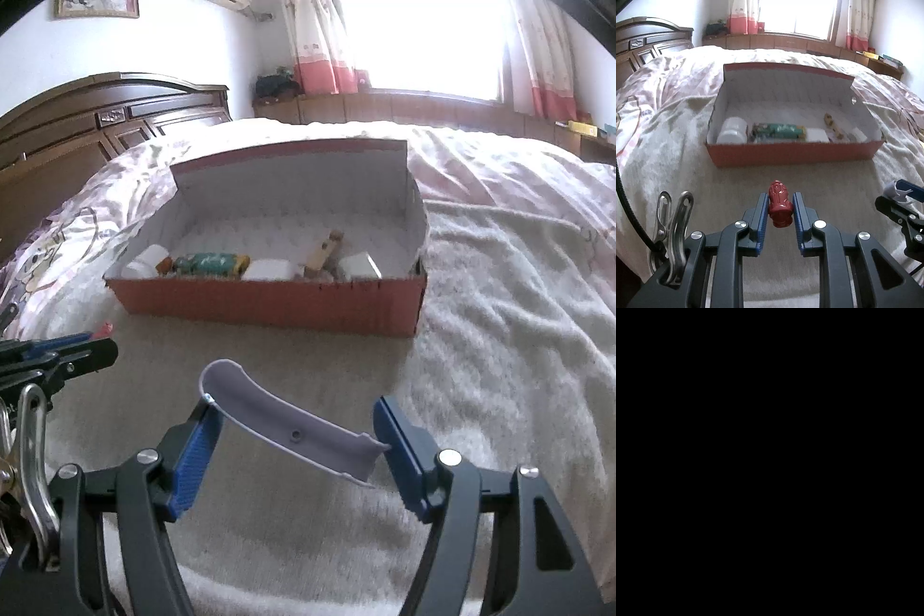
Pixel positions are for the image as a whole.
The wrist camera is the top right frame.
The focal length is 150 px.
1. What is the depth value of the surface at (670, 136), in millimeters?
223 millimeters.
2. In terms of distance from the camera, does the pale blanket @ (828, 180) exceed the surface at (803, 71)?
No.
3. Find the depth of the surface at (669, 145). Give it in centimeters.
20.9 centimeters.
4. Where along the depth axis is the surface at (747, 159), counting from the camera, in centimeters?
18.9 centimeters.
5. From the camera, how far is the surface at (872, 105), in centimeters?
34.6 centimeters.
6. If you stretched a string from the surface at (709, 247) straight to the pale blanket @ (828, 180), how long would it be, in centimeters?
18.0 centimeters.
